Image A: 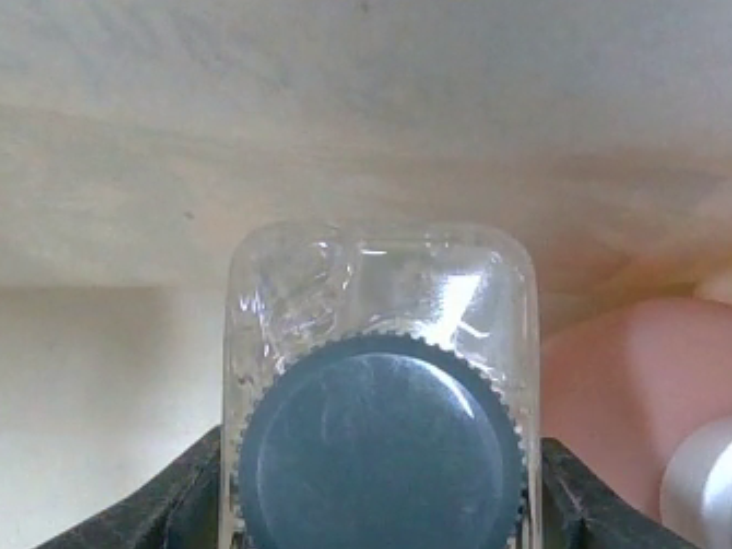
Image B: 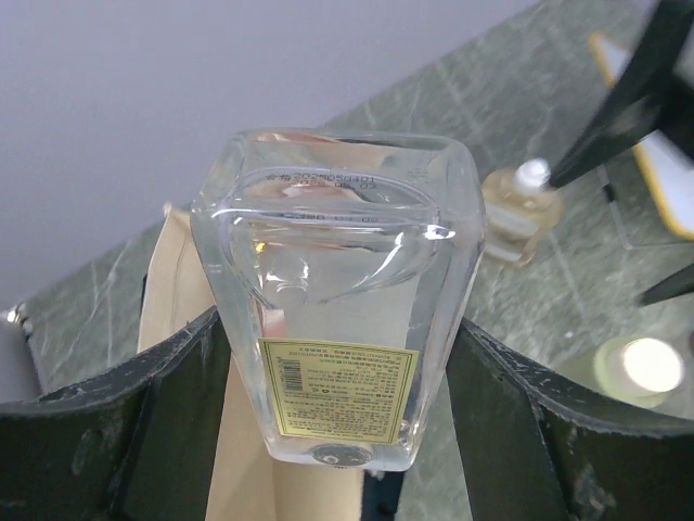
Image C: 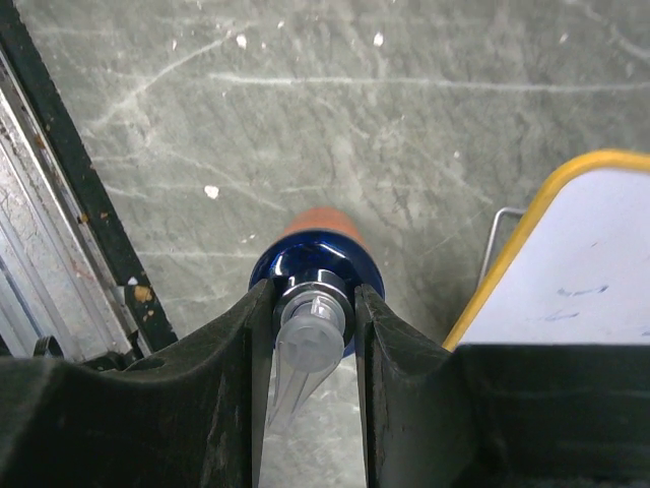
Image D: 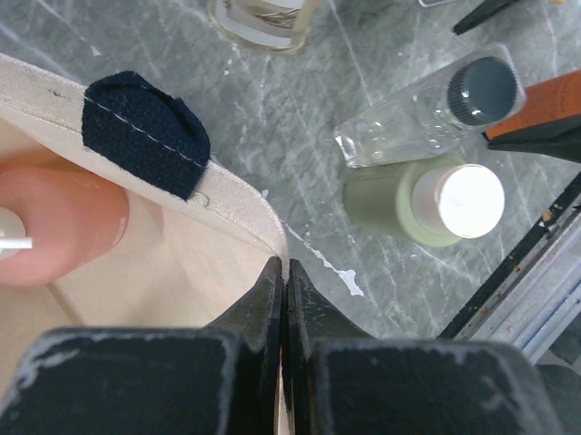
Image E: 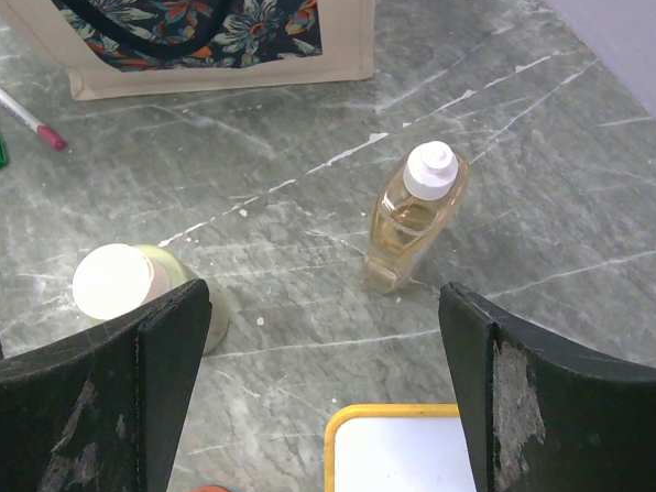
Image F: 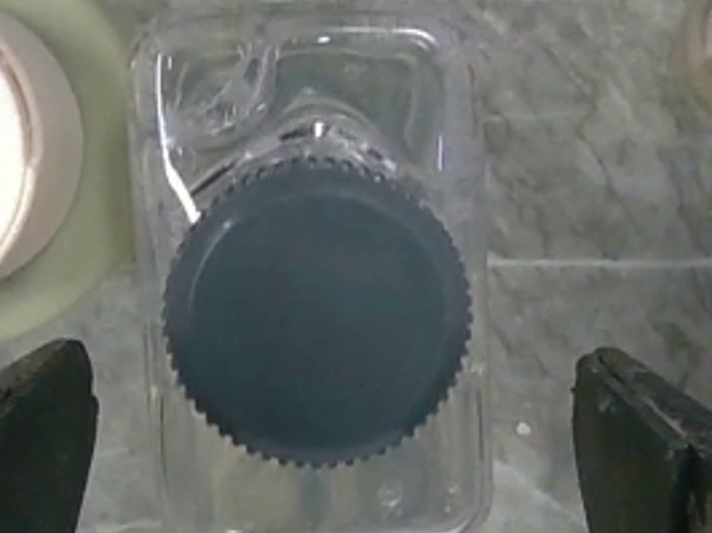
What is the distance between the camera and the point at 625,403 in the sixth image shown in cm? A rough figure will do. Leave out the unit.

12

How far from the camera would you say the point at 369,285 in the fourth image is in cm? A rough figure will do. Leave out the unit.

38

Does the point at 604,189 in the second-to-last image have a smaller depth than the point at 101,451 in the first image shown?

no

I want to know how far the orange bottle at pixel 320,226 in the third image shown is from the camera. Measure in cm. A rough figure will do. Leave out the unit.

16

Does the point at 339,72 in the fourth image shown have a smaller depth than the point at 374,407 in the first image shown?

no

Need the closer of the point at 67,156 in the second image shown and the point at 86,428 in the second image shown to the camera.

point at 86,428 in the second image shown

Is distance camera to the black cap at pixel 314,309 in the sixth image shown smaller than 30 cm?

yes

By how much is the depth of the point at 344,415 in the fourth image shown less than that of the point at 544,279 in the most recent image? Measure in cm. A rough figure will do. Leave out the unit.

27

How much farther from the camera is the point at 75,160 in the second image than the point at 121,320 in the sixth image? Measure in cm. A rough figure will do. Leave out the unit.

22

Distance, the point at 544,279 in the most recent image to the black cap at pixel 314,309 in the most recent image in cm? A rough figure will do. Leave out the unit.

19

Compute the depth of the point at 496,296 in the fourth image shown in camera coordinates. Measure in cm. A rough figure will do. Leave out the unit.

42

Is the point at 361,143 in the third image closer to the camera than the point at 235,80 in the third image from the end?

yes

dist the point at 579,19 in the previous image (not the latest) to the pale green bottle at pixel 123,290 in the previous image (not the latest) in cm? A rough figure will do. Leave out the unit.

57

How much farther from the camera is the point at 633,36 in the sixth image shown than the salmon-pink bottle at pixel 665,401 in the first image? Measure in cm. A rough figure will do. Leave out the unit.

15

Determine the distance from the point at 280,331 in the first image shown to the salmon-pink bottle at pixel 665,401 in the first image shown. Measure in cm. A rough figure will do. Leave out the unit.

7

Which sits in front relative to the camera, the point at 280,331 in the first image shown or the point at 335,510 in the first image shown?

point at 335,510 in the first image shown

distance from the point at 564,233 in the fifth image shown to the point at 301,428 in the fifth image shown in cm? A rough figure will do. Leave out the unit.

32

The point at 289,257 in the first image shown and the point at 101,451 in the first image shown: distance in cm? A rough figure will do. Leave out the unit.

18

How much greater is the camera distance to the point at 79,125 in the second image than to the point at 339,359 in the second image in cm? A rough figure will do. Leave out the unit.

36

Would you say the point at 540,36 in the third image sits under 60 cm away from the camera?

yes

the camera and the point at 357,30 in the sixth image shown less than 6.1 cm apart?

no

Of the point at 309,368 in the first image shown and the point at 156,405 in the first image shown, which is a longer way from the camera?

point at 156,405 in the first image shown

